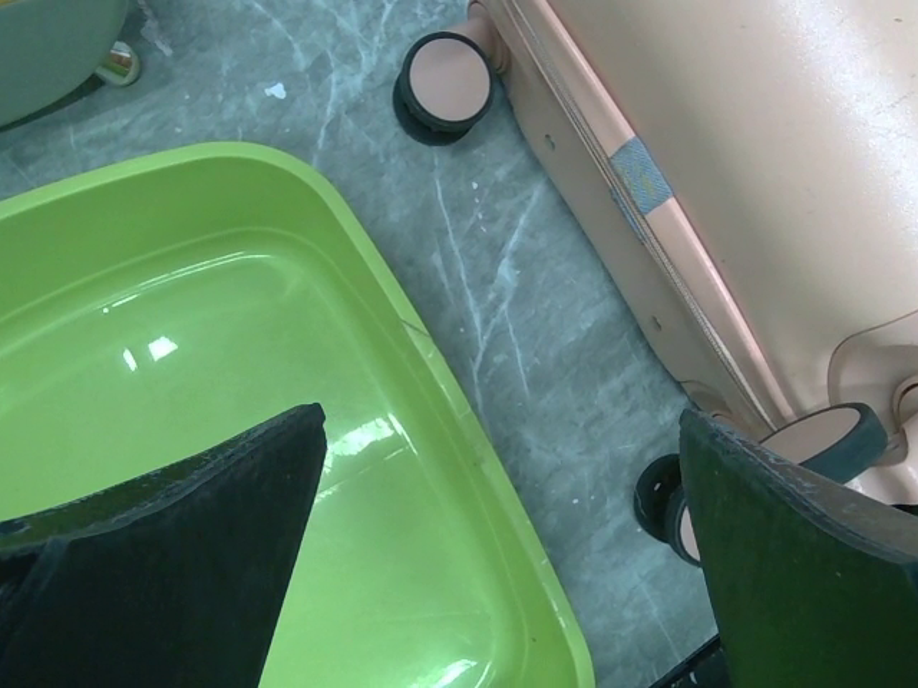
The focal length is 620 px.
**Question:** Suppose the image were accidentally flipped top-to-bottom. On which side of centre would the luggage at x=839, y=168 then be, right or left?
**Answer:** right

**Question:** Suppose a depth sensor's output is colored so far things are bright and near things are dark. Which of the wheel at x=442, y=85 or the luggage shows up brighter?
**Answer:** the wheel

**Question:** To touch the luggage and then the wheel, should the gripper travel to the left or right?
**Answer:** left

